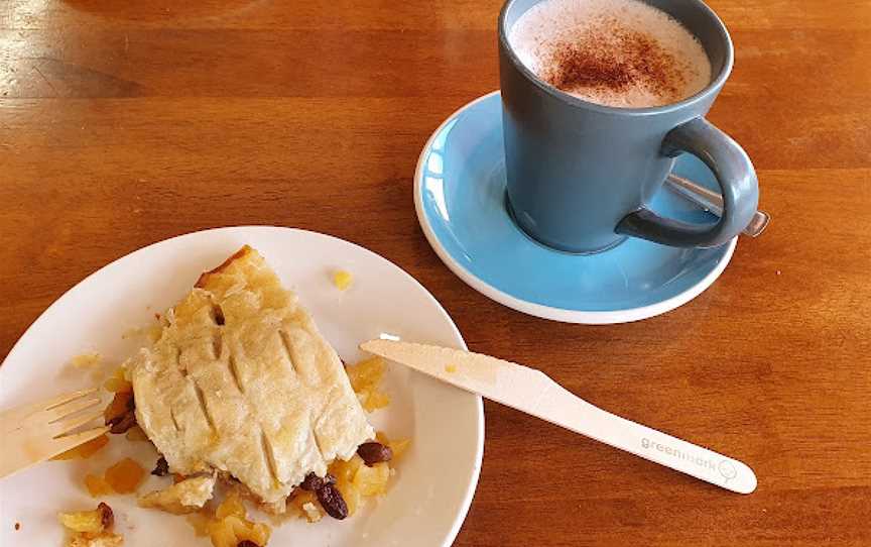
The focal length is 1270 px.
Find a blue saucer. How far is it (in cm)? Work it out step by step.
Position in the image: (538, 266)
Edges: (414, 179), (693, 297)
Apparent span = √((693 − 414)² + (297 − 179)²) = 303 px
Real span ≈ 13.4 cm
Distance = focal length × real span / apparent span = 1270 × 13.4 / 303 = 56.2 cm
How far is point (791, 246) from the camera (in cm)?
58.3
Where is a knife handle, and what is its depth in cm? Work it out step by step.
Position in the image: (643, 440)
Edges: (538, 400), (754, 484)
Apparent span = √((754 − 538)² + (484 − 400)²) = 232 px
Real span ≈ 9.2 cm
Distance = focal length × real span / apparent span = 1270 × 9.2 / 232 = 50.4 cm
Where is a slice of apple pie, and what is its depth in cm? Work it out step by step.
Position in the image: (245, 385)
Edges: (182, 300), (318, 475)
Apparent span = √((318 − 182)² + (475 − 300)²) = 222 px
Real span ≈ 8.5 cm
Distance = focal length × real span / apparent span = 1270 × 8.5 / 222 = 48.6 cm
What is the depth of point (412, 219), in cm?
58.3
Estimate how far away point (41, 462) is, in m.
0.479
